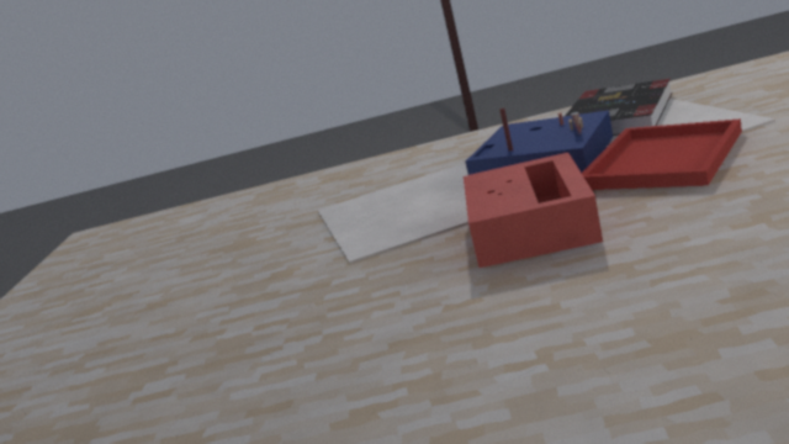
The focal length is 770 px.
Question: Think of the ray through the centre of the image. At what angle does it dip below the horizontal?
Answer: 19 deg

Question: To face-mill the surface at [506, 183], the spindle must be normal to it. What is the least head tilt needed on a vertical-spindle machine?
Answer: 0 deg

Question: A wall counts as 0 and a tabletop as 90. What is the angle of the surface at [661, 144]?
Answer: 90 deg

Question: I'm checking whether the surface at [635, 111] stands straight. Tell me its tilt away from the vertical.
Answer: 88 deg

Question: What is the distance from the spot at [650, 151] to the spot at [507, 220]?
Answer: 291 mm

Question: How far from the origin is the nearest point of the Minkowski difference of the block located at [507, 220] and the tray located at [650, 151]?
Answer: 5 mm

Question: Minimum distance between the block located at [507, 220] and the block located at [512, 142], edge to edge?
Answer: 44 mm

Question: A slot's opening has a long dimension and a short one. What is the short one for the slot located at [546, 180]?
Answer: 31 mm

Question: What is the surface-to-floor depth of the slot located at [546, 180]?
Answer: 38 mm

